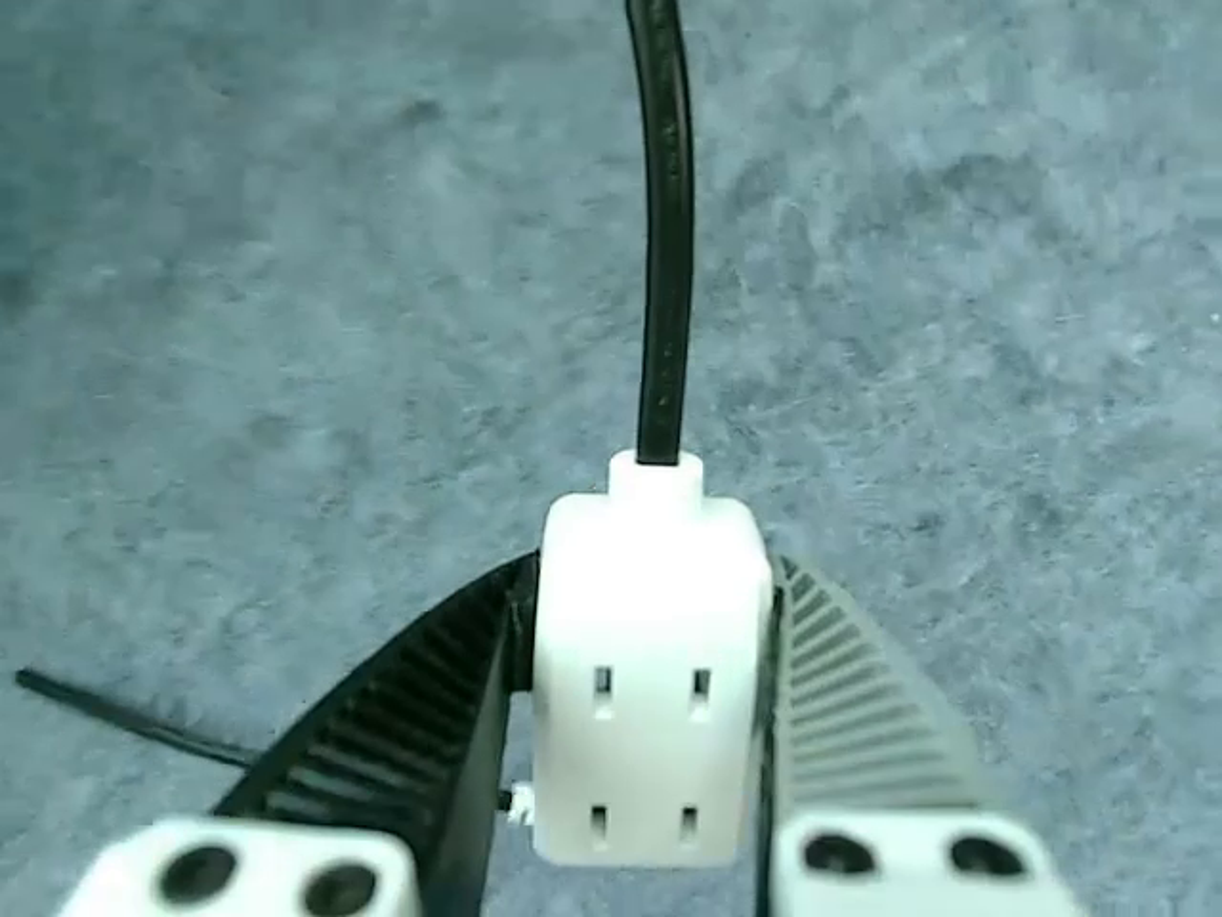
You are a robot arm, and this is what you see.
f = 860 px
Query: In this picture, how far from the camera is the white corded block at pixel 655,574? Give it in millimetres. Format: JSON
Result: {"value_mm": 111}
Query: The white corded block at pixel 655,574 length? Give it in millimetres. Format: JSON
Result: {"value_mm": 55}
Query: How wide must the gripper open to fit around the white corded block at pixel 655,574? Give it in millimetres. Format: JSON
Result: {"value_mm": 29}
